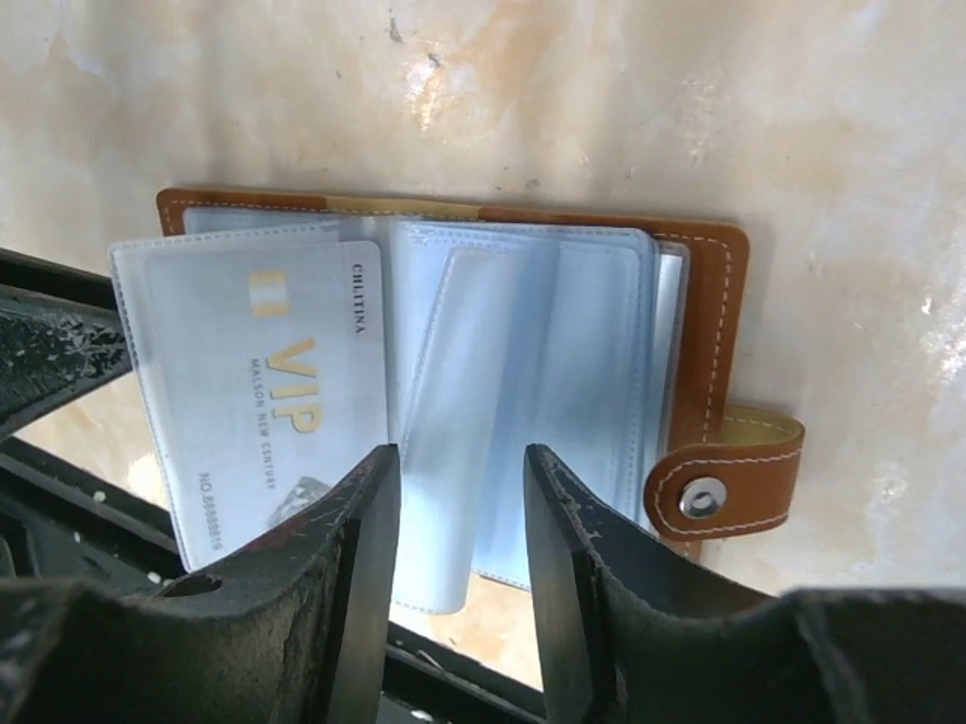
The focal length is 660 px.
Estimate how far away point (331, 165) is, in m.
0.166
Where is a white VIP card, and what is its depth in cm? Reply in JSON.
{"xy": [263, 361], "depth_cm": 15.9}
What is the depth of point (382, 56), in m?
0.151
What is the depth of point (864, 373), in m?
0.133
